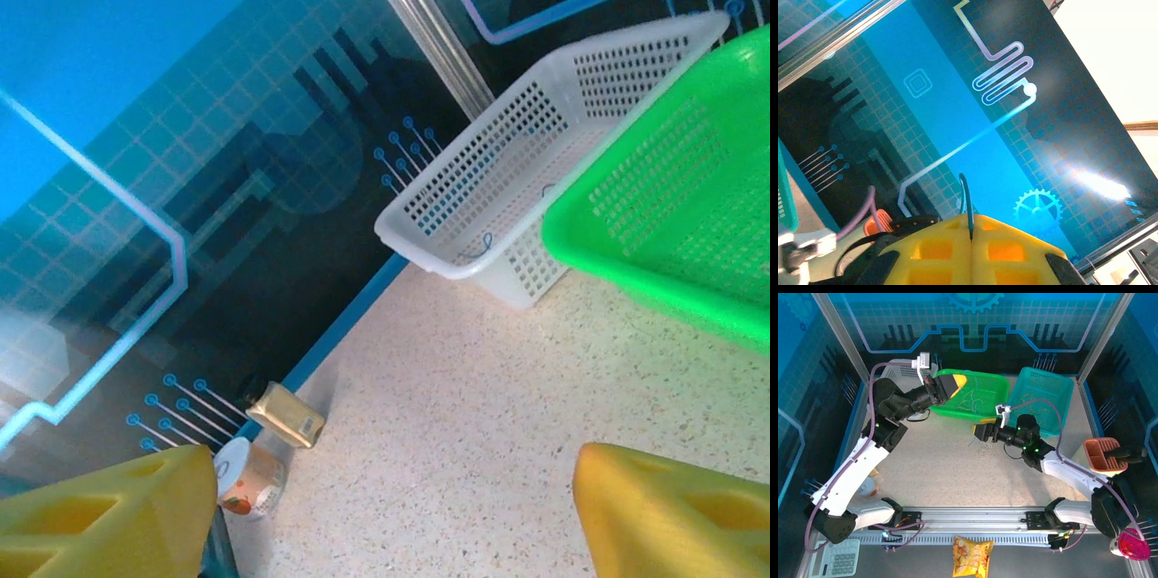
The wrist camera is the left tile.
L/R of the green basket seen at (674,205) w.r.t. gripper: right
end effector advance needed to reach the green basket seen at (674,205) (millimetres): 340
